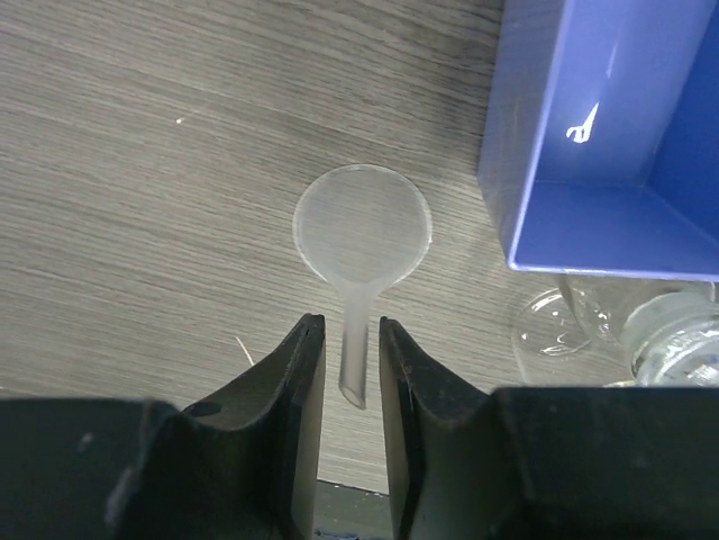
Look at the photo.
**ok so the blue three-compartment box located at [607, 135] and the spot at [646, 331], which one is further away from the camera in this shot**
The blue three-compartment box located at [607, 135]

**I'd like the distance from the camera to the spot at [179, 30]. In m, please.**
0.162 m

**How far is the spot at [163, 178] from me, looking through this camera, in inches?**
7.6 in

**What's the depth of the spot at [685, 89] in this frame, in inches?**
6.4 in

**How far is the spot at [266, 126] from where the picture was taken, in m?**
0.179 m

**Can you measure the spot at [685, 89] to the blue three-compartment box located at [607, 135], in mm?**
29 mm

